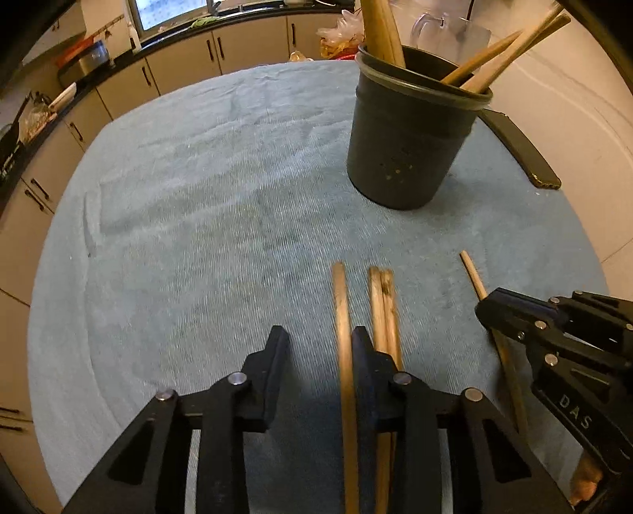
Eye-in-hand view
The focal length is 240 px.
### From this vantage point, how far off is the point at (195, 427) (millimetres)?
~66 millimetres

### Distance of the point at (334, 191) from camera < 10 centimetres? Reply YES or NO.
NO

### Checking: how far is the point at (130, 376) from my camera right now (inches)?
~4.4 inches

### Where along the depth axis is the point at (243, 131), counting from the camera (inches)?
~8.0 inches

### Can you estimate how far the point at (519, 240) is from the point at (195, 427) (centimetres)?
~25.2 centimetres

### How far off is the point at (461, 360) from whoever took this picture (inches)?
~4.7 inches

